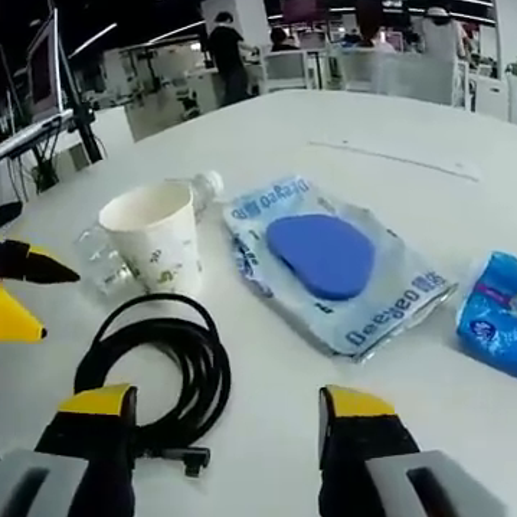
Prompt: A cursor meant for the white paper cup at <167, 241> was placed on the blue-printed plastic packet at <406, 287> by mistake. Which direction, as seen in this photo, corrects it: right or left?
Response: left

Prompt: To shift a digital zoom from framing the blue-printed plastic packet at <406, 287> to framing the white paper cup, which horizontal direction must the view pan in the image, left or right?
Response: left

